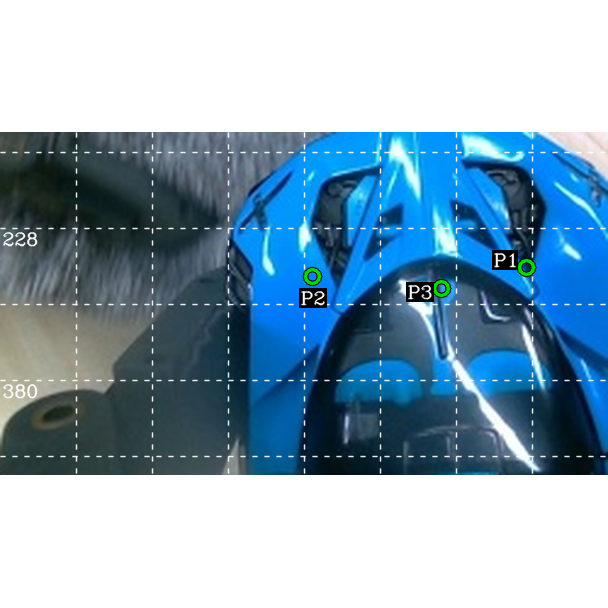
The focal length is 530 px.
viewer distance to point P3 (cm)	6.9
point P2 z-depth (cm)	7.3
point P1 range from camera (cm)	6.8
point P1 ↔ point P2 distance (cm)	2.9
